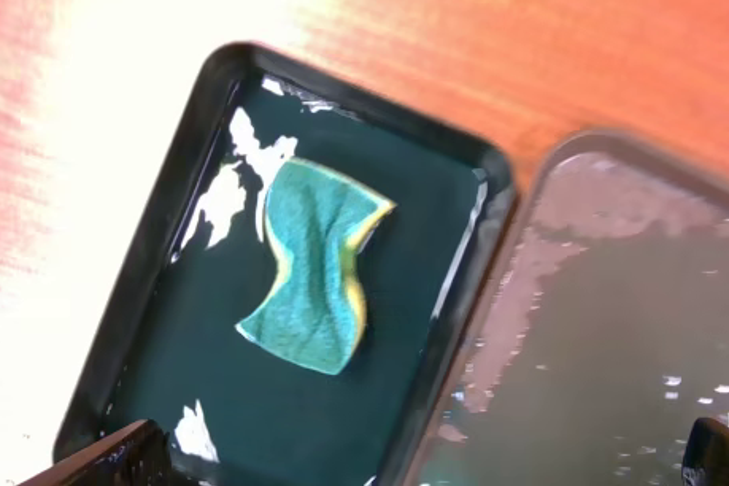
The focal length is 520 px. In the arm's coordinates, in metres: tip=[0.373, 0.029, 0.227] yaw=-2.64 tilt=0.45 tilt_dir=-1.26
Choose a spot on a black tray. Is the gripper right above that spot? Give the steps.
Black tray: at (316, 432)
Where the gripper would land: (392, 310)
Gap right in the picture ≈ -0.048 m
Gap up in the picture ≈ -0.079 m
Picture right, in the arm's axes = (cos(yaw), sin(yaw)) = (cos(-2.64), sin(-2.64)) = (-0.877, -0.481)
Picture up, in the arm's axes = (-sin(yaw), cos(yaw)) = (0.481, -0.877)
Move = gap right × picture right + gap up × picture up = -0.048 × (-0.877, -0.481) + (-0.079) × (0.481, -0.877) = (0.004, 0.092) m
Target = tip + move = (0.373, 0.029) + (0.004, 0.092) = (0.377, 0.121) m
Distance to move = √(0.004² + 0.092²) = 0.092 m
Lined up (within 0.02 m)? 0.092 ≥ 0.02, so no
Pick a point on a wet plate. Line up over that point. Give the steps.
Wet plate: at (683, 310)
Where the gripper would land: (392, 310)
Gap right in the picture ≈ 0.198 m
Gap up in the picture ≈ 0.000 m
Picture right, in the arm's axes = (cos(yaw), sin(yaw)) = (cos(-2.64), sin(-2.64)) = (-0.877, -0.481)
Picture up, in the arm's axes = (-sin(yaw), cos(yaw)) = (0.481, -0.877)
Move = gap right × picture right + gap up × picture up = 0.198 × (-0.877, -0.481) + 0.000 × (0.481, -0.877) = (-0.174, -0.095) m
Target = tip + move = (0.373, 0.029) + (-0.174, -0.095) = (0.199, -0.066) m
Distance to move = √((-0.174)² + (-0.095)²) = 0.198 m
Lined up before moving (within 0.02 m)? 0.198 ≥ 0.02, so no
